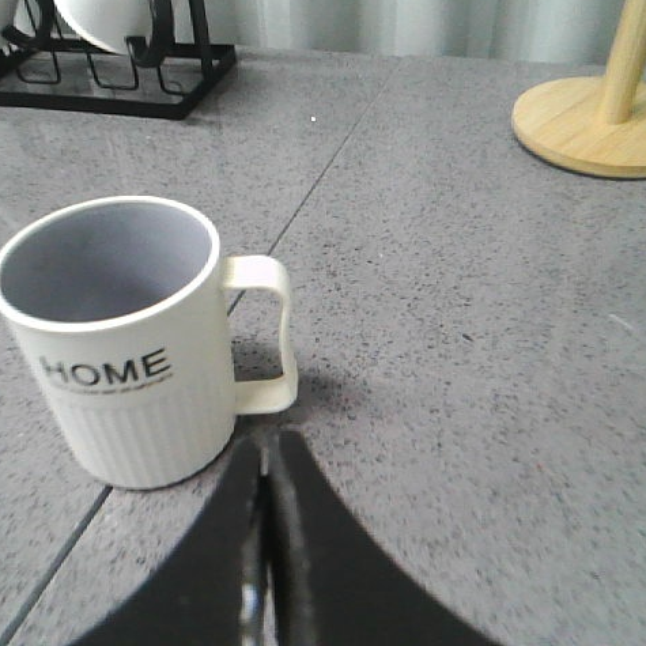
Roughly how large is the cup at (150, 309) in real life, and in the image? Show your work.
True size ≈ 11.4 cm
Edge pixels: (92, 200), (224, 446)
Size in the image = √((224 - 92)² + (446 - 200)²) = 279 px
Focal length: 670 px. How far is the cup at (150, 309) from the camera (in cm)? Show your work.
Depth = focal length × true size / size in the image = 670 × 11.4 / 279 = 27.4 cm
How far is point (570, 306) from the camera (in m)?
0.342
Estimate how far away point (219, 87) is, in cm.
58.9
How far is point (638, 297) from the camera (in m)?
0.344
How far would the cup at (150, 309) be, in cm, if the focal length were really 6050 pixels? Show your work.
Depth = focal length × true size / size in the image = 6050 × 11.4 / 279 = 247.2 cm
